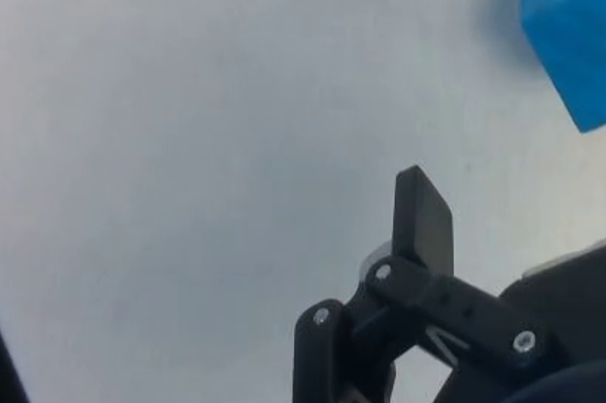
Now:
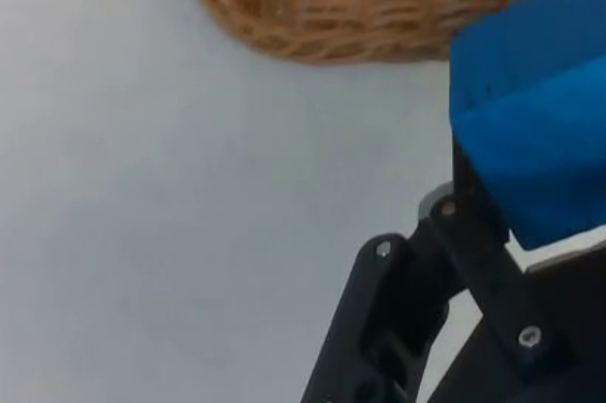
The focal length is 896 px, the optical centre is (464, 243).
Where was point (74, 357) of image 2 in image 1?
[176, 155]
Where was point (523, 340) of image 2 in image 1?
moved
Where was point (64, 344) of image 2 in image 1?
[169, 133]
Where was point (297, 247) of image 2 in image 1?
[502, 43]
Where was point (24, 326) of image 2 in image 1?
[126, 98]
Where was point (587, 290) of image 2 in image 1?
moved
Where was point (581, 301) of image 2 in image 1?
moved
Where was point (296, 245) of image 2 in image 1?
[501, 41]
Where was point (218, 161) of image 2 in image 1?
out of view
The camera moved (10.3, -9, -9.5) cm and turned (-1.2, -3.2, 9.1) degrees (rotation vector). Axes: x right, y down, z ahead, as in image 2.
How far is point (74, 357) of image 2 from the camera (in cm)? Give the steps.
Same point in image 1: (176, 155)
Lens distortion: small
With the camera's turn undone = (176, 155) rotated by (1.2, 3.2, -9.1) degrees = (218, 180)
Parallax in y = 180 - 357 = -177 px
Pixels from centre = 180 - 243 = -63 px
Depth = (focal length · move down - pixels from centre · move ahead) / parallax = (896 · (-9) - (-63) · (-9.5)) / (-177) = (-8064 - 598.5) / (-177) = -8662.5 / (-177) = 48.9 cm
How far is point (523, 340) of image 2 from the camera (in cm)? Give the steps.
Same point in image 1: it moved, so can't triangulate
Depth by eye ≈ 14.1 cm
